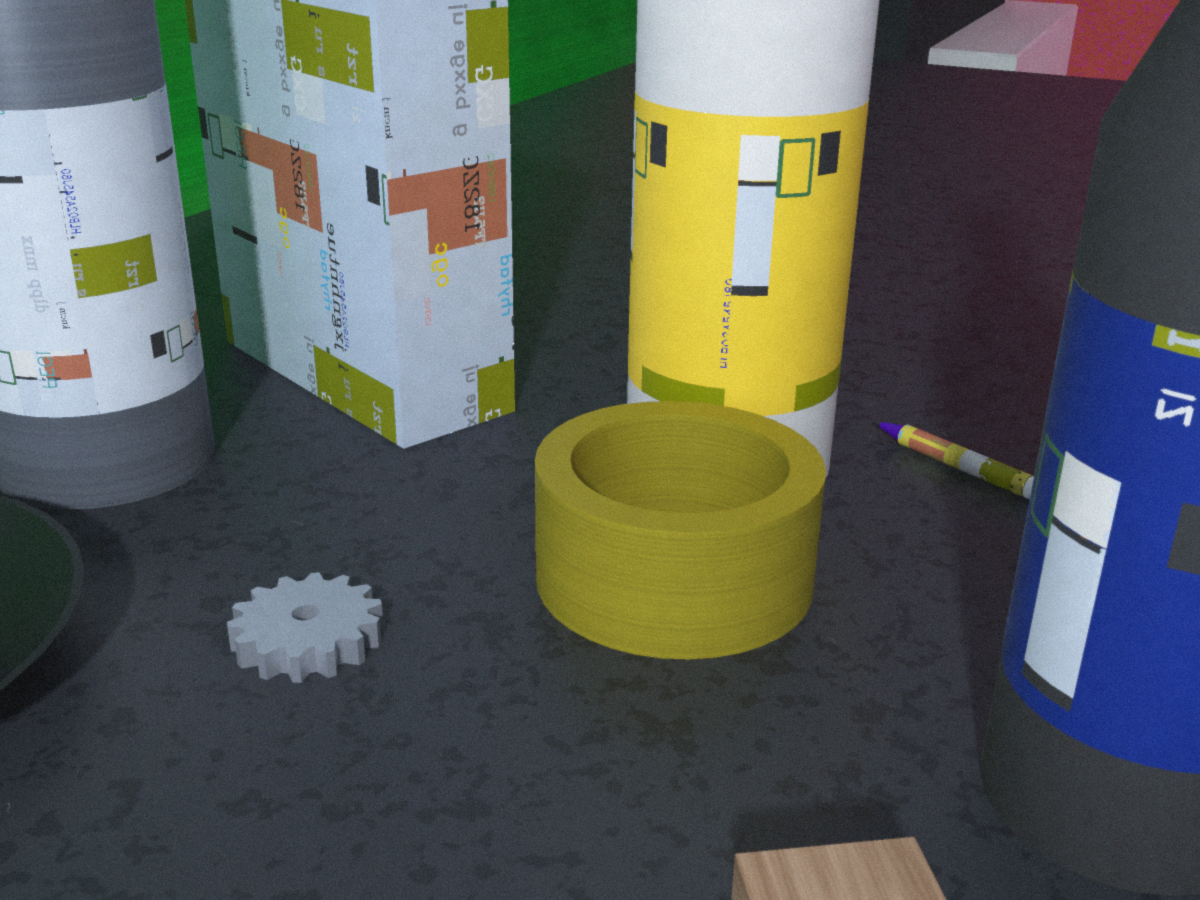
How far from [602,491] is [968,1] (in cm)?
167.3

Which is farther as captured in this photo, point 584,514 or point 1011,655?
point 584,514

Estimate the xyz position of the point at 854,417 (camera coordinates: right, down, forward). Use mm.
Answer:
(119, -15, 584)

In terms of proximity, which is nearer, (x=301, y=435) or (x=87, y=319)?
(x=87, y=319)

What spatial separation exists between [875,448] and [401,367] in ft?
0.690

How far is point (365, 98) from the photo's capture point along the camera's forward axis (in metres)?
0.489

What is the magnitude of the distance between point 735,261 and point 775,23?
0.084 meters

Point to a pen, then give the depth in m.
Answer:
(961, 458), 0.531 m

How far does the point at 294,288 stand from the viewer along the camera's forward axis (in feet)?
1.908

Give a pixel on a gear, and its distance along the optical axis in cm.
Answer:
(305, 627), 40.7 cm

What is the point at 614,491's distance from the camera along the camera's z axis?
47.6cm

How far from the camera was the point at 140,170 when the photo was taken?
1.510 ft

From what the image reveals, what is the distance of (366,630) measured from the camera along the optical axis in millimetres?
411

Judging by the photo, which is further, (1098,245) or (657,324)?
(657,324)

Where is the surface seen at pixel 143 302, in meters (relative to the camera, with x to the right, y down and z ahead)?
(-0.173, -0.056, 0.476)

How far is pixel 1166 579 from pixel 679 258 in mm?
231

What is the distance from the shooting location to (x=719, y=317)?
1.545 feet

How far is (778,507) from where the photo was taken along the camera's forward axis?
0.405 metres

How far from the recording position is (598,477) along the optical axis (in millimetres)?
467
